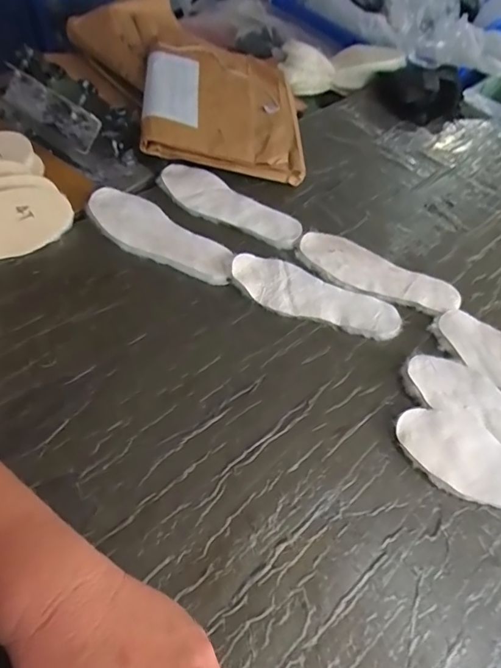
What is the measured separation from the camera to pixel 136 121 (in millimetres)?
791

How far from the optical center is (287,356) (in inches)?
25.39

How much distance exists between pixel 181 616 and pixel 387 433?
41.2cm

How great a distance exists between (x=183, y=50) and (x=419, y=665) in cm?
105.7

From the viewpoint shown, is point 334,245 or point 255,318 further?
point 334,245

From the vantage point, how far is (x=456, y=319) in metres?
0.691

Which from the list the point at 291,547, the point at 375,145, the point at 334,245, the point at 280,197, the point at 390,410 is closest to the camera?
the point at 291,547

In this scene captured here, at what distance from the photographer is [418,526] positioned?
0.533 metres

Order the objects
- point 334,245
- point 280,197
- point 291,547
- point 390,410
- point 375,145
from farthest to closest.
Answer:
point 375,145
point 280,197
point 334,245
point 390,410
point 291,547

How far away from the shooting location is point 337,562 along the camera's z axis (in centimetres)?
50.2

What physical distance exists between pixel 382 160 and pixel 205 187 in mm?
367

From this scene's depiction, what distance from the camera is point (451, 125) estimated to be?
3.270ft

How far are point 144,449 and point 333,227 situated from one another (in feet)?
1.577

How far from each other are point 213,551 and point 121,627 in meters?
0.290

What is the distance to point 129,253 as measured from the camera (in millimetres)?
710

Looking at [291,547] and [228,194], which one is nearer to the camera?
[291,547]

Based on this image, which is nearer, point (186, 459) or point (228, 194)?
point (186, 459)

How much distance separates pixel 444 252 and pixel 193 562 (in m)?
0.630

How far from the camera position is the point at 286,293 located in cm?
68.9

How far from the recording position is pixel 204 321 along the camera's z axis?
66.1cm

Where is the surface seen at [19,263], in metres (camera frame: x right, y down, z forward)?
(-0.335, -0.102, 0.669)

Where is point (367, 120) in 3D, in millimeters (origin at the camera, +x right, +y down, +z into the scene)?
(246, -447, 970)

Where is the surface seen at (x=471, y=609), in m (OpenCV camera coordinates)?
(0.234, 0.292, 0.489)
